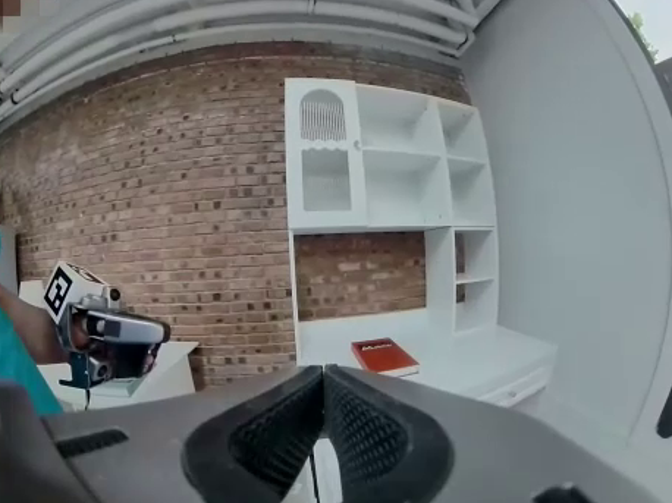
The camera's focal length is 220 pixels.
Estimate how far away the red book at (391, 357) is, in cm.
76.6
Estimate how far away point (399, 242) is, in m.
1.195
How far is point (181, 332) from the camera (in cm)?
105.4
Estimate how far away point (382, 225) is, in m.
0.857
